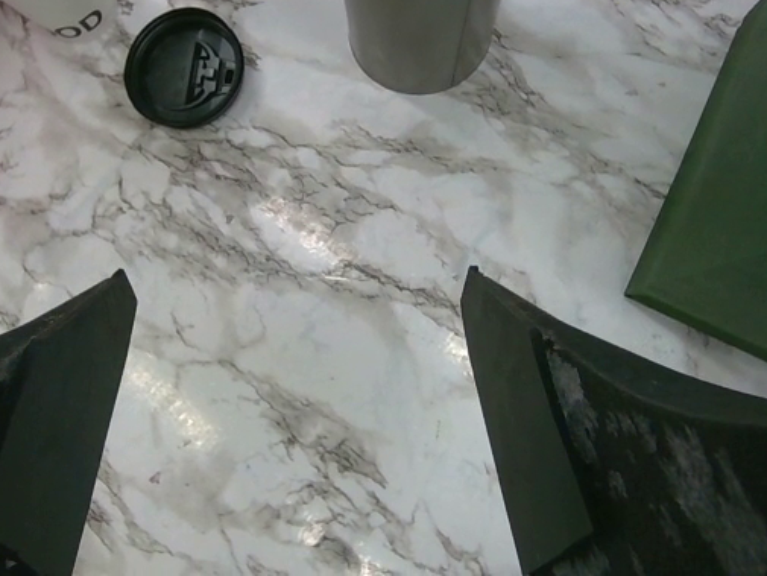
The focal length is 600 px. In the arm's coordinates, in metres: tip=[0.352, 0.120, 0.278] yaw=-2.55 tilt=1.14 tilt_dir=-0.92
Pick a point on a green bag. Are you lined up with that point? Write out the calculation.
Green bag: pixel (719, 268)
Where the gripper would land if lowered straight down: (359, 345)
Offset right in the image ≈ 0.171 m
Offset up in the image ≈ 0.026 m
Image right, in the arm's axes = (cos(yaw), sin(yaw)) = (cos(-2.55), sin(-2.55)) = (-0.830, -0.558)
Image up, in the arm's axes = (-sin(yaw), cos(yaw)) = (0.558, -0.830)
Move = offset right × image right + offset up × image up = 0.171 × (-0.830, -0.558) + 0.026 × (0.558, -0.830) = (-0.127, -0.117) m
Goal = tip + move = (0.352, 0.120) + (-0.127, -0.117) = (0.225, 0.003) m
Distance to move = √((-0.127)² + (-0.117)²) = 0.173 m
Lined up (within 0.02 m)? 0.173 ≥ 0.02, so no
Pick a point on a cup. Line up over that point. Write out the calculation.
Cup: pixel (422, 14)
Where the gripper would land if lowered straight down: (359, 345)
Offset right in the image ≈ 0.047 m
Offset up in the image ≈ 0.176 m
Image right, in the arm's axes = (cos(yaw), sin(yaw)) = (cos(-2.55), sin(-2.55)) = (-0.830, -0.558)
Image up, in the arm's axes = (-sin(yaw), cos(yaw)) = (0.558, -0.830)
Move = offset right × image right + offset up × image up = 0.047 × (-0.830, -0.558) + 0.176 × (0.558, -0.830) = (0.059, -0.172) m
Goal = tip + move = (0.352, 0.120) + (0.059, -0.172) = (0.411, -0.052) m
Distance to move = √(0.059² + (-0.172)²) = 0.182 m
Lined up before the move (within 0.02 m)? 0.182 ≥ 0.02, so no
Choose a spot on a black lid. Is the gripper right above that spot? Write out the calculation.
Black lid: pixel (186, 60)
Where the gripper would land if lowered straight down: (359, 345)
Offset right in the image ≈ -0.126 m
Offset up in the image ≈ 0.215 m
Image right, in the arm's axes = (cos(yaw), sin(yaw)) = (cos(-2.55), sin(-2.55)) = (-0.830, -0.558)
Image up, in the arm's axes = (-sin(yaw), cos(yaw)) = (0.558, -0.830)
Move = offset right × image right + offset up × image up = -0.126 × (-0.830, -0.558) + 0.215 × (0.558, -0.830) = (0.225, -0.108) m
Goal = tip + move = (0.352, 0.120) + (0.225, -0.108) = (0.577, 0.012) m
Distance to move = √(0.225² + (-0.108)²) = 0.250 m
Lined up (within 0.02 m)? 0.250 ≥ 0.02, so no
